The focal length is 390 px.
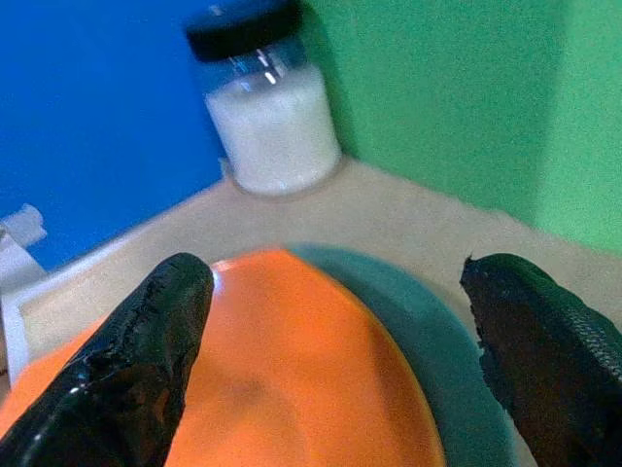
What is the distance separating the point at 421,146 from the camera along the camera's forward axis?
29.8 cm

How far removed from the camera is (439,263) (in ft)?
0.87

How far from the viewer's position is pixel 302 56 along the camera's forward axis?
13.27 inches

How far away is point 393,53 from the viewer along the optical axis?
268mm

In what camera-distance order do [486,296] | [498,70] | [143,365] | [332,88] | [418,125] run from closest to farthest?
[143,365] < [486,296] < [498,70] < [418,125] < [332,88]

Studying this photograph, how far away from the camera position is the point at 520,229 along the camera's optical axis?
10.43 inches

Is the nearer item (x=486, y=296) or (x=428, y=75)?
(x=486, y=296)

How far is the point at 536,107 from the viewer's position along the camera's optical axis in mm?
209

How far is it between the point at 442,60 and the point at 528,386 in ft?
0.70

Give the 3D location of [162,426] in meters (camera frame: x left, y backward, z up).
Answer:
(0.026, -0.068, -0.034)

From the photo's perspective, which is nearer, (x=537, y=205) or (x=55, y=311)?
(x=537, y=205)

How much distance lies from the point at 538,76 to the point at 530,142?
3.9 cm

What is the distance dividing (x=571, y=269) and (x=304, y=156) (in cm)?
22.4

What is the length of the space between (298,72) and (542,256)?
9.14 inches

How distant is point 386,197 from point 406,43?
12.3cm

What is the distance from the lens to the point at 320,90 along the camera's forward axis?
0.35m

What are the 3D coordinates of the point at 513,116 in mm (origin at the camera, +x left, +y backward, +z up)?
(-115, -223, 64)

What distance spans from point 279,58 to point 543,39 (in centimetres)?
19.6

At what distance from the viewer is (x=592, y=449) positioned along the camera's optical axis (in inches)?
2.40

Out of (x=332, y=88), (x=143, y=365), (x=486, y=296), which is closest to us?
(x=143, y=365)

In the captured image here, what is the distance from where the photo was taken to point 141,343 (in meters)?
0.07

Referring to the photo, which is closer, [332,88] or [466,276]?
[466,276]

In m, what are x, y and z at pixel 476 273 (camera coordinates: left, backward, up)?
(-0.039, -0.092, -0.010)
